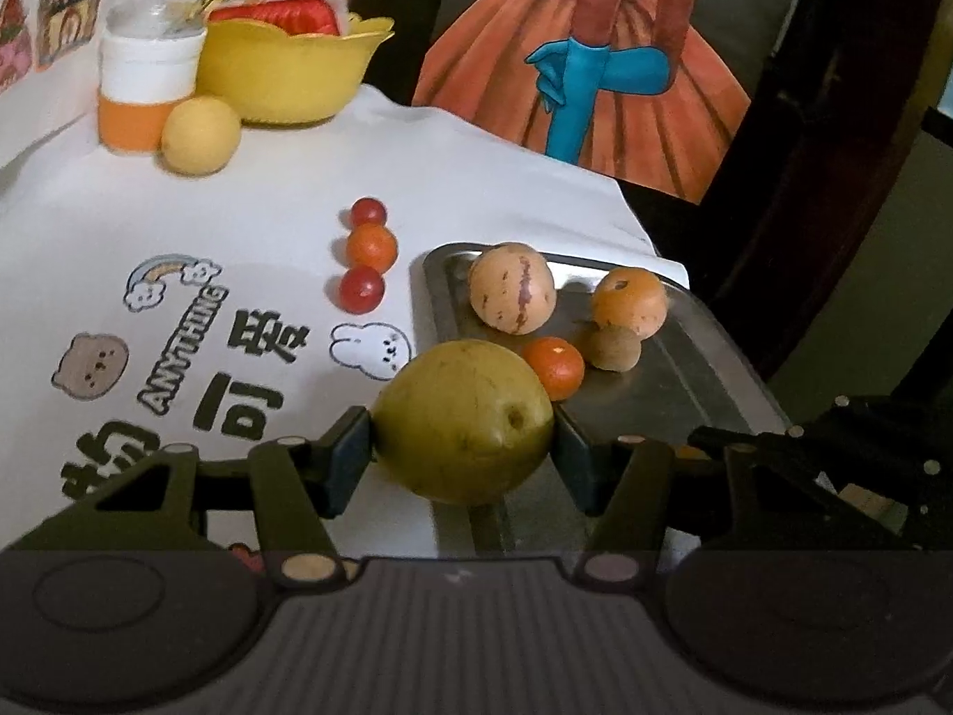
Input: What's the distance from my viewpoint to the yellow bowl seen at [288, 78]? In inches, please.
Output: ~14.9 inches
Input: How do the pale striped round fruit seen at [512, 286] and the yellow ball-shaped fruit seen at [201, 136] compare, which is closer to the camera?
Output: The pale striped round fruit
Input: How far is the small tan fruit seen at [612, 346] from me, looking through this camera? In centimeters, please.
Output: ~26.8 centimeters
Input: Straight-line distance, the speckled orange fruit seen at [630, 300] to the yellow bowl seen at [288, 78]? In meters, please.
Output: ~0.311 meters
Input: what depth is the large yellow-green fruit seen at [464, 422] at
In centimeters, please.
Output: ~12.8 centimeters
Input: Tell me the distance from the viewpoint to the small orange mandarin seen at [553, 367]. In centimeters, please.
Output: ~23.5 centimeters
